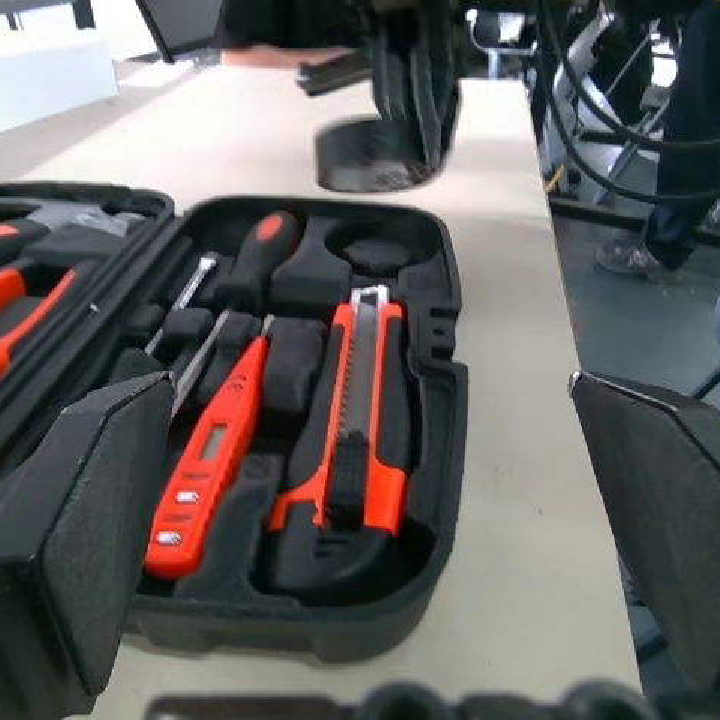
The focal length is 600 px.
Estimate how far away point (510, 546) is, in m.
0.18
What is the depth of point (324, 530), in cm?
16.9
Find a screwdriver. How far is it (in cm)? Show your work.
Position in the image: (215, 450)
Opposite edges: (191, 436), (242, 458)
Apparent span = √((242 - 191)² + (458 - 436)²) = 56 px
Real span ≈ 1.8 cm
Depth = focal length · real span / apparent span = 600 · 1.8 / 56 = 19.3 cm
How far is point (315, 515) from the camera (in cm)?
17.1
